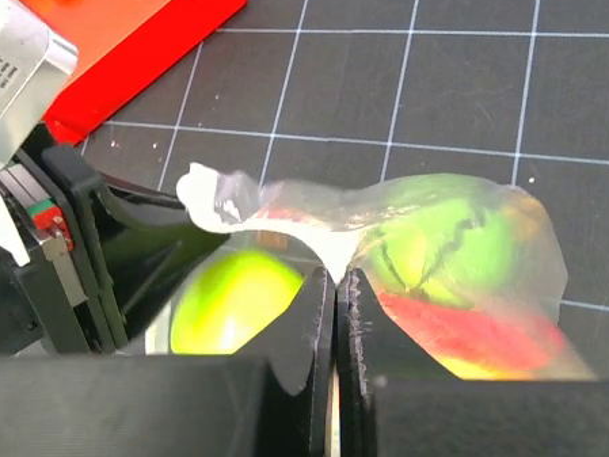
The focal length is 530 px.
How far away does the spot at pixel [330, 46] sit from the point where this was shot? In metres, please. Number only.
0.487
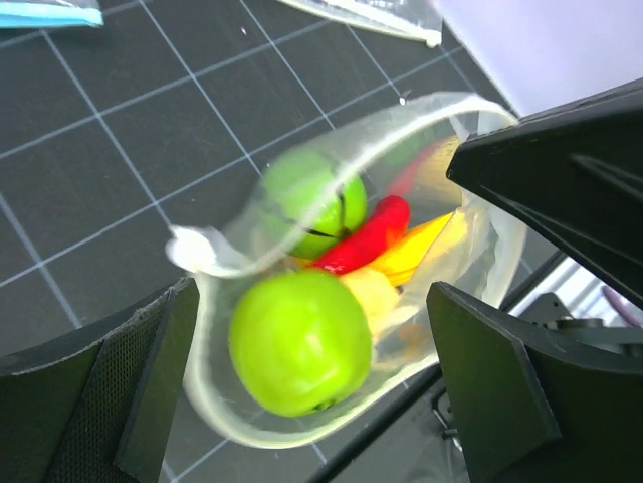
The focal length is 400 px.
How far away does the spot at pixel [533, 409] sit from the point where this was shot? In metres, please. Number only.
0.079
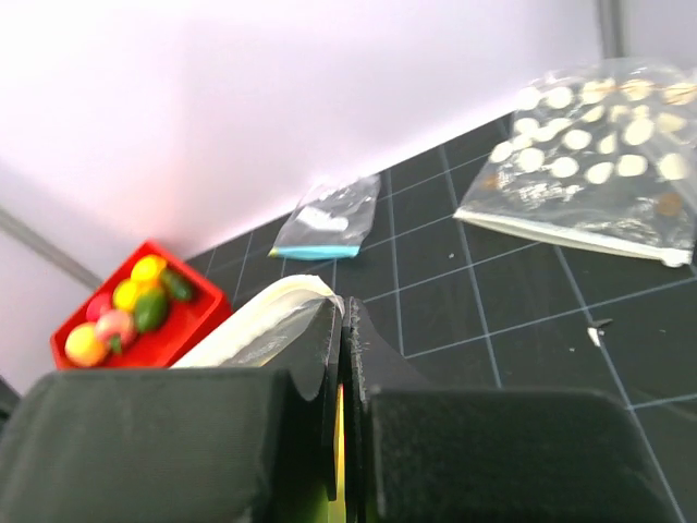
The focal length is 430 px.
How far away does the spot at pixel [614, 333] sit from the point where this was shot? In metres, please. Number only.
0.412
